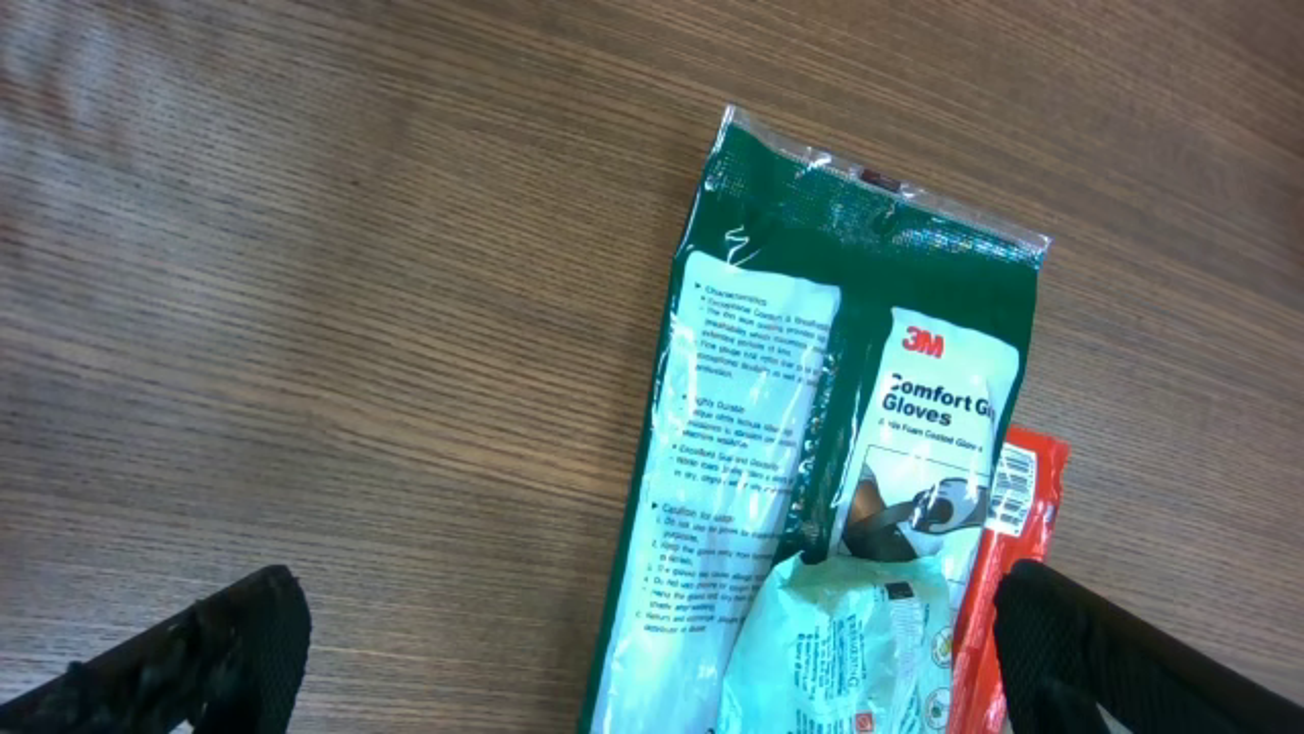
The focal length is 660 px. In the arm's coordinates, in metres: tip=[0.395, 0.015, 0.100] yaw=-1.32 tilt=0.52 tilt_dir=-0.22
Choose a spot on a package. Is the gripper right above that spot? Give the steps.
Package: pixel (852, 286)
Spot straight below the gripper: (559, 479)
Error right in the picture ≈ 0.091 m
Error up in the picture ≈ 0.062 m
Picture right, in the arm's axes = (cos(yaw), sin(yaw)) = (cos(-1.32), sin(-1.32)) = (0.248, -0.969)
Picture up, in the arm's axes = (-sin(yaw), cos(yaw)) = (0.969, 0.248)
Move = error right × picture right + error up × picture up = 0.091 × (0.248, -0.969) + 0.062 × (0.969, 0.248) = (0.083, -0.073) m
Goal = tip + move = (0.395, 0.015) + (0.083, -0.073) = (0.478, -0.058) m
Length of the move = √(0.083² + (-0.073)²) = 0.111 m
Lined up (within 0.02 m)? 0.111 ≥ 0.02, so no
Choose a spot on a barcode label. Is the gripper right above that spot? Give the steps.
Barcode label: pixel (1015, 465)
Spot straight below the gripper: (559, 479)
Error right in the picture ≈ 0.163 m
Error up in the picture ≈ 0.001 m
Picture right, in the arm's axes = (cos(yaw), sin(yaw)) = (cos(-1.32), sin(-1.32)) = (0.248, -0.969)
Picture up, in the arm's axes = (-sin(yaw), cos(yaw)) = (0.969, 0.248)
Move = error right × picture right + error up × picture up = 0.163 × (0.248, -0.969) + 0.001 × (0.969, 0.248) = (0.041, -0.158) m
Goal = tip + move = (0.395, 0.015) + (0.041, -0.158) = (0.436, -0.143) m
Length of the move = √(0.041² + (-0.158)²) = 0.163 m
Lined up (within 0.02 m)? 0.163 ≥ 0.02, so no
